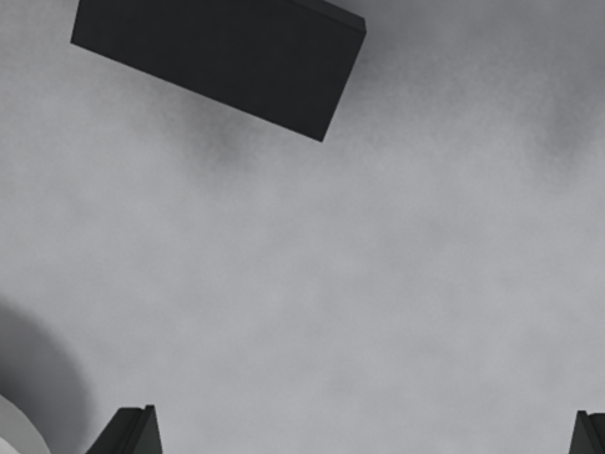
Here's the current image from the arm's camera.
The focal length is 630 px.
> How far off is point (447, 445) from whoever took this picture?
approx. 0.238 m
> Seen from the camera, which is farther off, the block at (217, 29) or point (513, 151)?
point (513, 151)
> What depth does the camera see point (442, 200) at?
approx. 0.195 m
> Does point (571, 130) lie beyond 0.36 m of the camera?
no
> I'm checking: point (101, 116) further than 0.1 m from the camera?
yes
